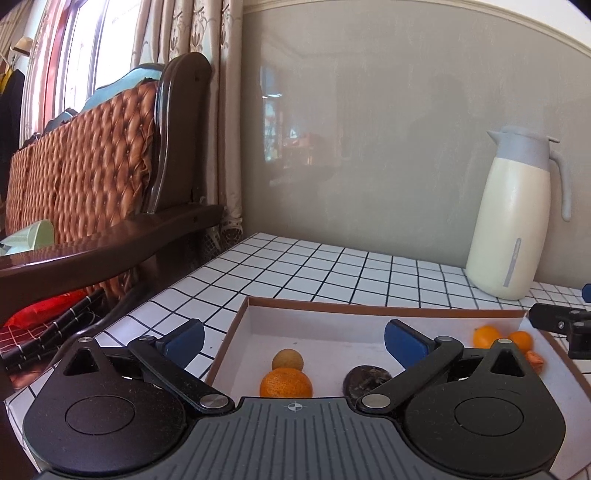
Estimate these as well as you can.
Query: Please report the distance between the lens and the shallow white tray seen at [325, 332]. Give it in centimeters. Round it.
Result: Around 27 cm
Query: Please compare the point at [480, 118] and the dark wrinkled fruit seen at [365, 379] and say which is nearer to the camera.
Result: The dark wrinkled fruit seen at [365, 379]
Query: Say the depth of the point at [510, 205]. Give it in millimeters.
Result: Around 318 mm
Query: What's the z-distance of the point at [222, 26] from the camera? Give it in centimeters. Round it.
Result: Around 45 cm
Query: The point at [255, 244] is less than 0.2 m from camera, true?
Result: No
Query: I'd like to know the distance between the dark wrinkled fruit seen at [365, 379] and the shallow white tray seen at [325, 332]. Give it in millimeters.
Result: Around 83 mm
